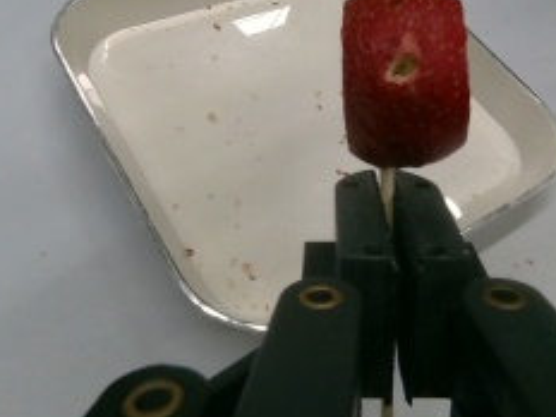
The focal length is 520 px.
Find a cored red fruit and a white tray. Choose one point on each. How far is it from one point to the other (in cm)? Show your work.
Cored red fruit: at (403, 27), depth ≈ 7.5 cm
White tray: at (195, 46), depth ≈ 20.7 cm
Difference across the image ≈ 7.2 cm
Depth difference = 20.7 - 7.5 = 13.2 cm
Straight-line distance = √(difference across the image² + depth difference²) = √(7.2² + 13.2²) = 15.0 cm
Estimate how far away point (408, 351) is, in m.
0.078
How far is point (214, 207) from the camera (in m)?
0.169
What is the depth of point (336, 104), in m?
0.203
